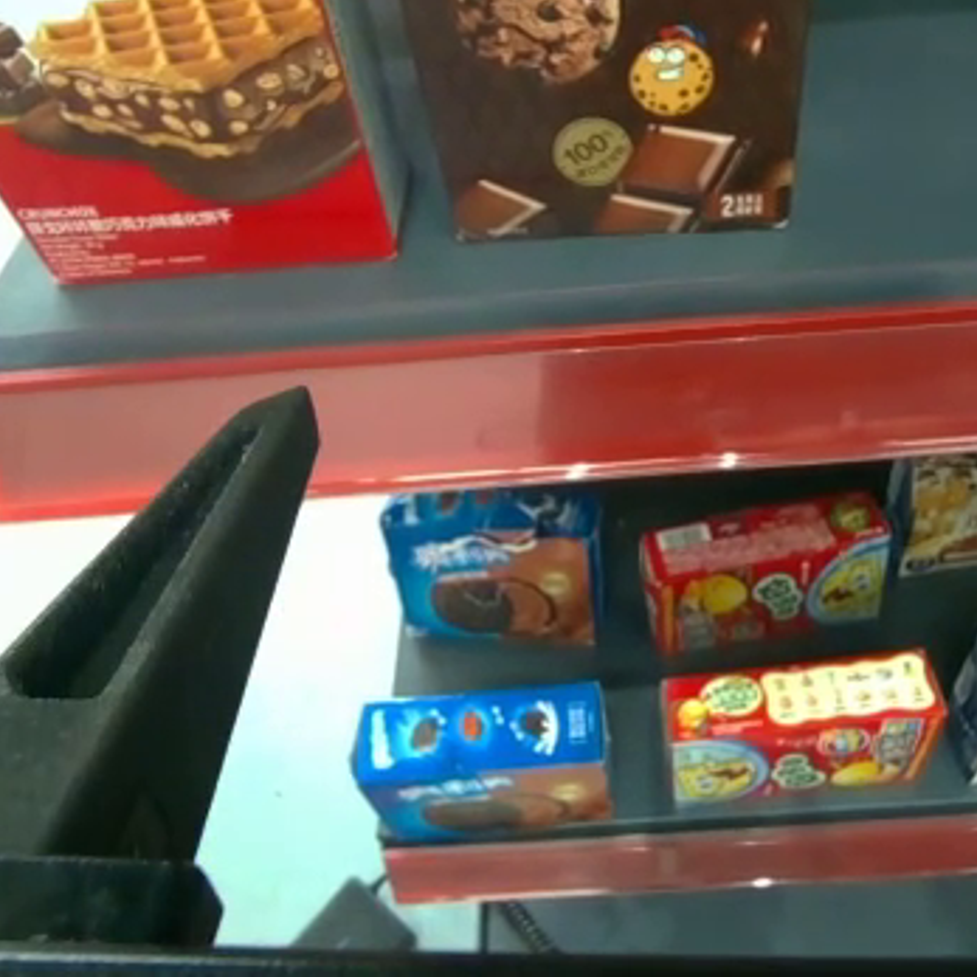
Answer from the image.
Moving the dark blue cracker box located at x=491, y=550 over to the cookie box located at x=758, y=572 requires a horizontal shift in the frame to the right.
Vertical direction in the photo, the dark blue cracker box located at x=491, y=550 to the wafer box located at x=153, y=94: up.
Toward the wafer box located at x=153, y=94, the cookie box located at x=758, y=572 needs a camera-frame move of 19 cm to the left, 14 cm up and 33 cm back.
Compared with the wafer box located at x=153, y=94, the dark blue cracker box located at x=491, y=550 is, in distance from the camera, farther.
